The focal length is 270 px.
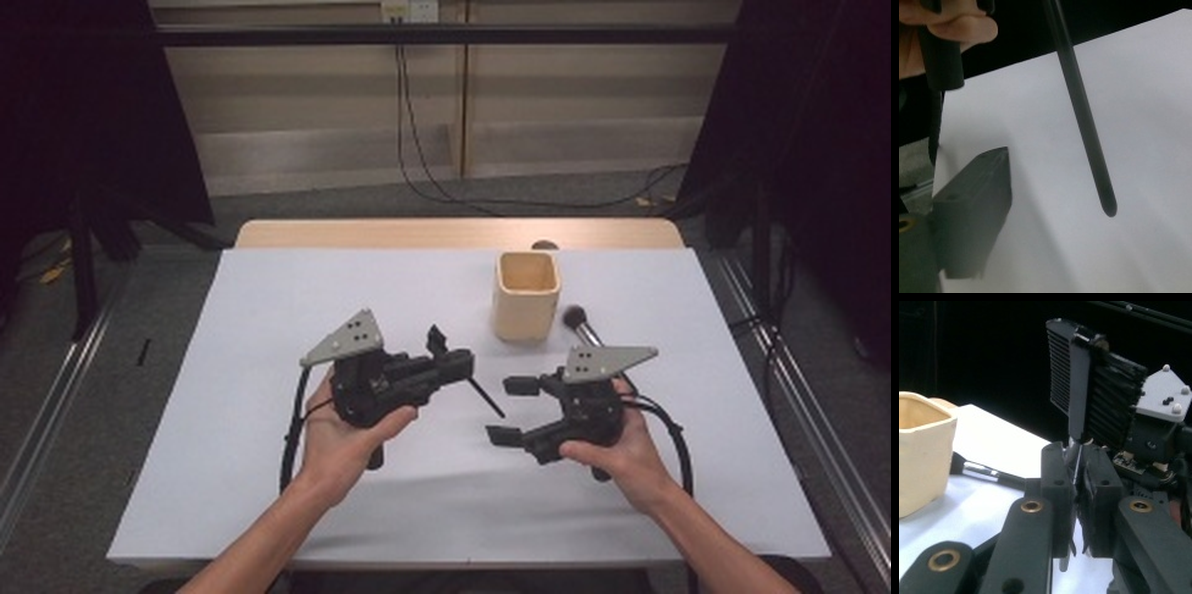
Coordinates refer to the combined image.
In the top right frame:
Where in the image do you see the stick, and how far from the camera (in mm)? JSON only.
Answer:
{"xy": [1082, 115], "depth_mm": 94}

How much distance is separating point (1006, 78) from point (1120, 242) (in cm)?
35.1

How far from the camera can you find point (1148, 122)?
10.69 inches

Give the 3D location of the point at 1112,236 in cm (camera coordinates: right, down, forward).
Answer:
(4.9, 6.6, 18.8)

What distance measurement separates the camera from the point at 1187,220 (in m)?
0.178

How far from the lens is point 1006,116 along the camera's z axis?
36.5 cm

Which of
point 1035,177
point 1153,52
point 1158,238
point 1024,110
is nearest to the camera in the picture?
point 1158,238

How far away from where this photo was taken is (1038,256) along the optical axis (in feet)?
0.639

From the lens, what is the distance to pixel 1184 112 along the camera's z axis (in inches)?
10.51

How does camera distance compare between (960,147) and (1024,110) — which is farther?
(1024,110)

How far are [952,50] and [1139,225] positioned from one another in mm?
178

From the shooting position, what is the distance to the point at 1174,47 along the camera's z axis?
389 millimetres

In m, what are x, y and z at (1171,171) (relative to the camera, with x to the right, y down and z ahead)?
(0.108, 0.021, 0.214)

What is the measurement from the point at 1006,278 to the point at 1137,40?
1.368 feet

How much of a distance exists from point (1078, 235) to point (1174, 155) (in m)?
0.113

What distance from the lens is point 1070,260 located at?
18.5cm

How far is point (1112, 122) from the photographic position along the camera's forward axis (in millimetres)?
290

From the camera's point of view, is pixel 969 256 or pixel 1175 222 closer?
pixel 969 256
